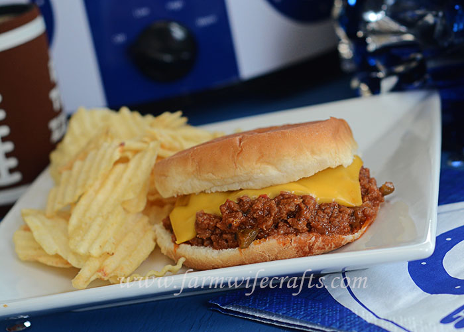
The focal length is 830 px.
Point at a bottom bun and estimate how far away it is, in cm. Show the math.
Position in the image: (254, 250)
Edges: (162, 252), (365, 230)
Apparent span = sqrt((365 - 162)**2 + (252 - 230)**2) = 204 px
Physical span ~ 9.3 cm
Depth = focal length * physical span / apparent span = 830 * 9.3 / 204 = 37.8 cm
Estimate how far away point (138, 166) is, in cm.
43.9
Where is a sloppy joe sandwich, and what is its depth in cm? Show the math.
Position in the image: (266, 195)
Edges: (156, 225), (391, 183)
Apparent span = sqrt((391 - 156)**2 + (225 - 183)**2) = 239 px
Physical span ~ 11.0 cm
Depth = focal length * physical span / apparent span = 830 * 11.0 / 239 = 38.2 cm
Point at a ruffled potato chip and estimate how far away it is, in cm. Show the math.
Position in the image: (122, 253)
Edges: (77, 288), (151, 226)
Apparent span = sqrt((151 - 77)**2 + (288 - 226)**2) = 97 px
Physical span ~ 4.7 cm
Depth = focal length * physical span / apparent span = 830 * 4.7 / 97 = 40.2 cm
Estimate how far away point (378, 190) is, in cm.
39.8
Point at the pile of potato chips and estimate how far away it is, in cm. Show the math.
Position in the image: (105, 193)
Edges: (59, 265), (162, 113)
Apparent span = sqrt((162 - 59)**2 + (265 - 113)**2) = 184 px
Physical span ~ 9.6 cm
Depth = focal length * physical span / apparent span = 830 * 9.6 / 184 = 43.3 cm
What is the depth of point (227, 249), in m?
0.38
